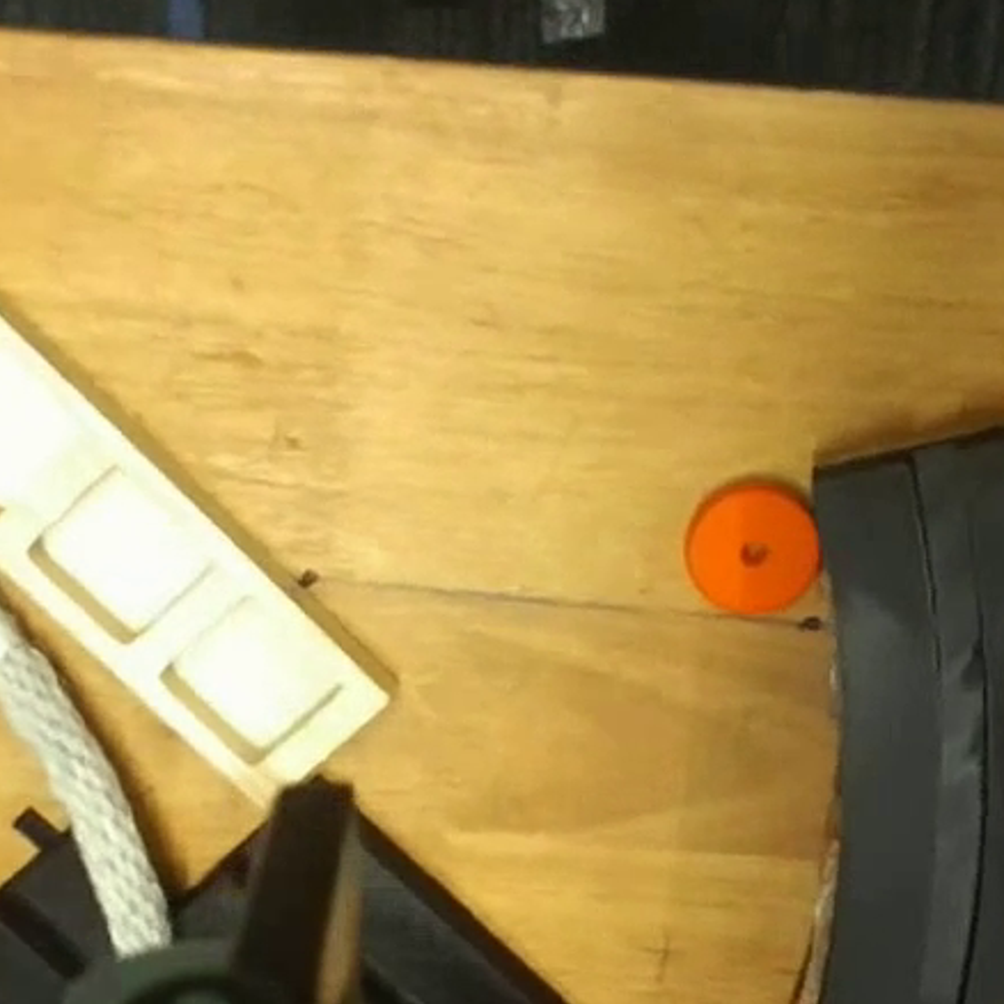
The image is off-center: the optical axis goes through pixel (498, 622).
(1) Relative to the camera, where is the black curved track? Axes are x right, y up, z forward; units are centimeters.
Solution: (12.3, -2.3, 45.5)
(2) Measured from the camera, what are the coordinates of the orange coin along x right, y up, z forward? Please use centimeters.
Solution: (7.2, 2.2, 47.2)
